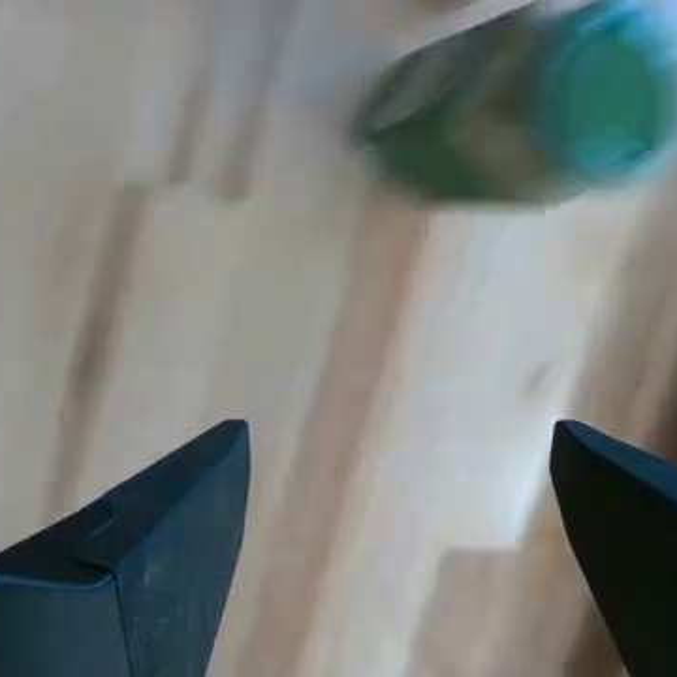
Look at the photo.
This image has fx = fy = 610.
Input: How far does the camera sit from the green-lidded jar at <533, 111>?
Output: 0.145 m.
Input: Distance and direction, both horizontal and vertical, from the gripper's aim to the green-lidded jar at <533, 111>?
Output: Right: 0.034 m / up: 0.057 m.
